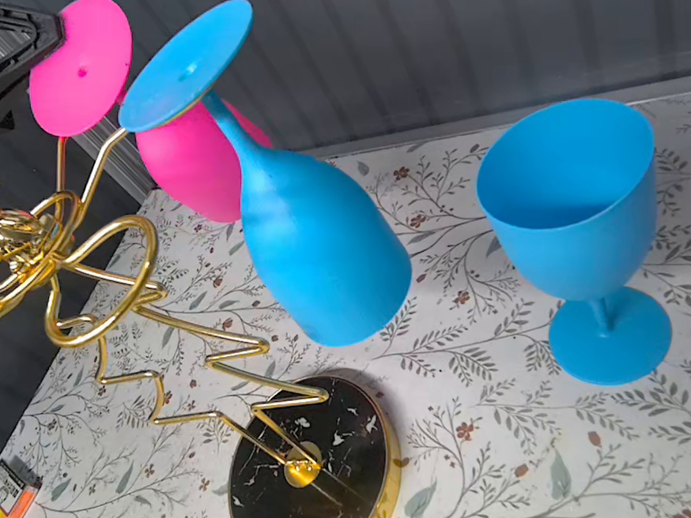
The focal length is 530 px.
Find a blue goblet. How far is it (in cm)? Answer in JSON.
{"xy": [564, 173], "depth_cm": 31.5}
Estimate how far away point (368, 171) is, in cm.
62.2
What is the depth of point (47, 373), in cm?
85.5
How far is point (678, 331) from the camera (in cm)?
35.4
